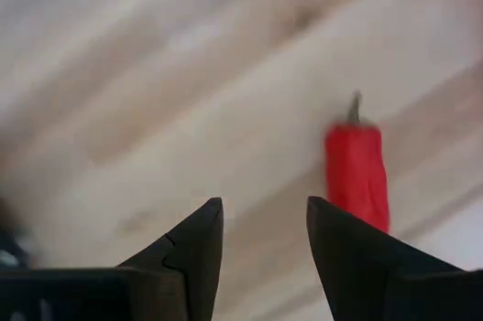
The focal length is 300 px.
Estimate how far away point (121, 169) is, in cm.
22.6
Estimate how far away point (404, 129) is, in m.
0.229
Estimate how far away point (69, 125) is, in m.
0.218
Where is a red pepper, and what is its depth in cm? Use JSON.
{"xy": [358, 175], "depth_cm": 20.5}
